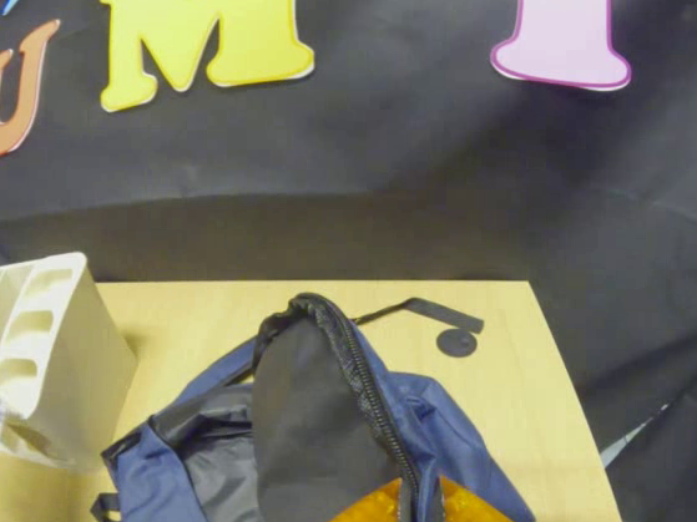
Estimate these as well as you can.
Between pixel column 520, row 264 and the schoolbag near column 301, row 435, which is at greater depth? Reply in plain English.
That would be pixel column 520, row 264.
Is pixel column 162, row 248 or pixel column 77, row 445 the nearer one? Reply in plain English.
That's pixel column 77, row 445.
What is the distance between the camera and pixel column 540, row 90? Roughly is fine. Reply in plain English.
I'd say 42 cm.
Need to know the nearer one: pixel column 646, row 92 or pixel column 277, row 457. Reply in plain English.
That would be pixel column 277, row 457.
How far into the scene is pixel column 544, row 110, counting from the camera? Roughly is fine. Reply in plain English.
About 44 cm from the camera.
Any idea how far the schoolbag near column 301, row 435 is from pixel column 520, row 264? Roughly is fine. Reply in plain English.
About 54 cm apart.
